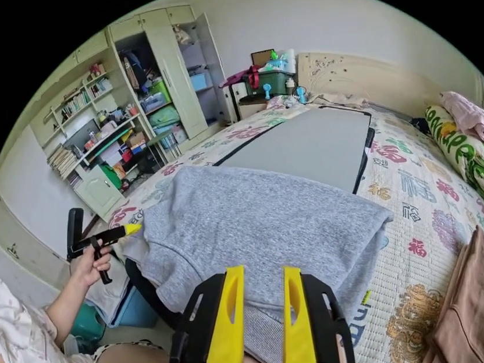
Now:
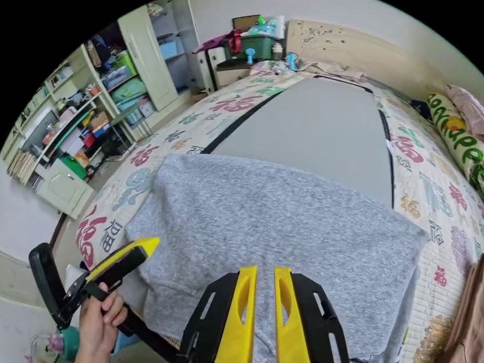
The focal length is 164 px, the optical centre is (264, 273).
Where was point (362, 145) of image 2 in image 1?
[336, 152]
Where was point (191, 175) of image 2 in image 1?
[198, 177]
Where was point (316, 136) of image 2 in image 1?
[297, 150]
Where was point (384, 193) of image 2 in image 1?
[346, 180]
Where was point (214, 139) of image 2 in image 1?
[223, 157]
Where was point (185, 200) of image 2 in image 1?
[191, 191]
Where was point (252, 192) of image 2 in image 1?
[233, 183]
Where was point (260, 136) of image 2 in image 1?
[254, 153]
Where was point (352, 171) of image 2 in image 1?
[319, 168]
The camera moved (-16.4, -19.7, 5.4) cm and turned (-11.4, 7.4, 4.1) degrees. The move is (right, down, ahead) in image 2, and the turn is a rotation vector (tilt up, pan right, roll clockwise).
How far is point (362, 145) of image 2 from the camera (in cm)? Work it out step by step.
In image 1: (336, 152)
Lens distortion: too large to triangulate
Depth ~ 45.2 cm
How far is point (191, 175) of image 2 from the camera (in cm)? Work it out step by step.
In image 1: (198, 177)
Lens distortion: too large to triangulate
Depth ~ 40.8 cm
